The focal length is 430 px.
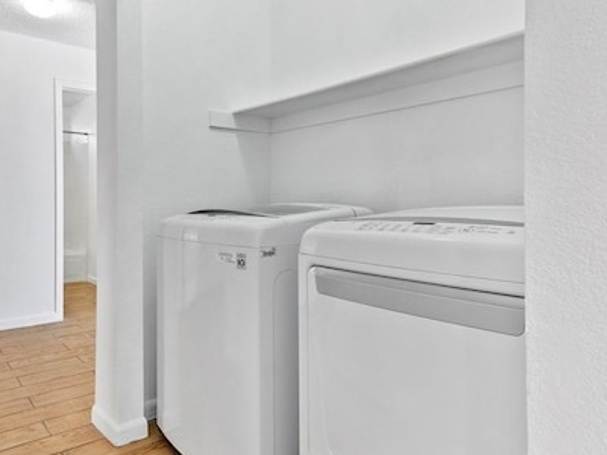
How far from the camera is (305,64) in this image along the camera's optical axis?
2.07 meters

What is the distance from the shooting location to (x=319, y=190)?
1995 mm

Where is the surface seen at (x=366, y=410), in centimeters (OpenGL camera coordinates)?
(13, -40, -101)

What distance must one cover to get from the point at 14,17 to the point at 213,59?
1.82 meters

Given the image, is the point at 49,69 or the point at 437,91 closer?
the point at 437,91

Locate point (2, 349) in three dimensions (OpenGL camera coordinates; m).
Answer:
(-1.91, -0.78, -2.53)

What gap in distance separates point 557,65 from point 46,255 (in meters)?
3.48

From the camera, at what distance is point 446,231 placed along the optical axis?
932mm

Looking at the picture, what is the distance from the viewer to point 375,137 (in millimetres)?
1787

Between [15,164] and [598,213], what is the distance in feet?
11.4

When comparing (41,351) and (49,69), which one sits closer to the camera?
(41,351)

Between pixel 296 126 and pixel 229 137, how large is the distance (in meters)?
0.33

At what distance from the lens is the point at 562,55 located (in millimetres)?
521

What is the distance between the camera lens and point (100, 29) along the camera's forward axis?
1657 mm

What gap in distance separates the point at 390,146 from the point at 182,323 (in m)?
1.03

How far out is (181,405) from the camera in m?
1.53

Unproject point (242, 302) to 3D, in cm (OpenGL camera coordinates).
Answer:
(-19, -22, -130)

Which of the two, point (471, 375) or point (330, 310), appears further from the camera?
point (330, 310)

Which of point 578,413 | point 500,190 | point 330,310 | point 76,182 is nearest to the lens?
point 578,413

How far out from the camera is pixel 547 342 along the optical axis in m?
0.55

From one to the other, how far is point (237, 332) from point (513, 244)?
80 cm

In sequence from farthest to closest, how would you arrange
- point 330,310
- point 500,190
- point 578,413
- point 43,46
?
point 43,46 → point 500,190 → point 330,310 → point 578,413

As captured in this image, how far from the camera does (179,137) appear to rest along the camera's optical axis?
1.88 metres
